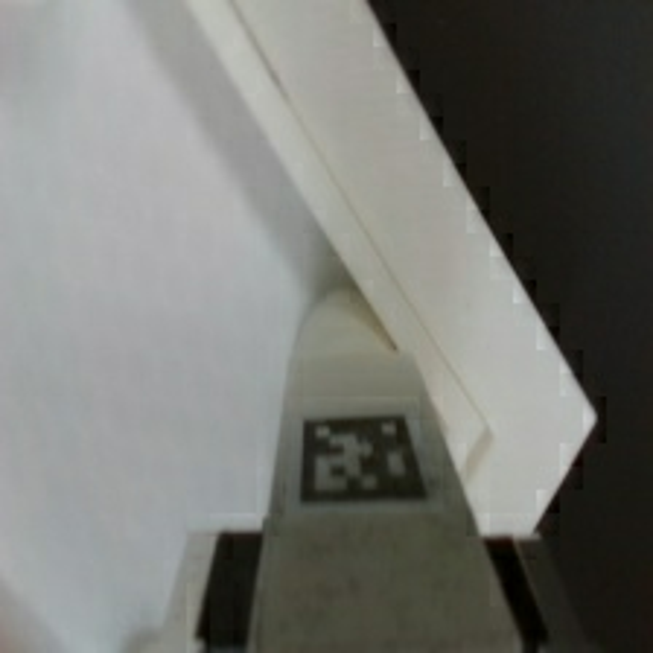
Tell me if the spot at pixel (625, 188) is nearer to the camera than 0.2 m. (Y/N)
Answer: Y
Quick one: depth of the spot at pixel (572, 196) (m)? Number only.
Answer: 0.138
Depth check: is the spot at pixel (295, 27) in front of the spot at pixel (502, 529) from the camera's point of view? (Y/N)
Answer: Y
I want to know how far the spot at pixel (42, 188) is from the camera. [m] Number only.
Answer: 0.129
Give the depth of the spot at pixel (193, 459) relative to the camera. [m] Number only.
Answer: 0.144
How much distance lies between the spot at pixel (572, 196) and the spot at pixel (625, 188), point to point (m)? Number only.
Answer: 0.016
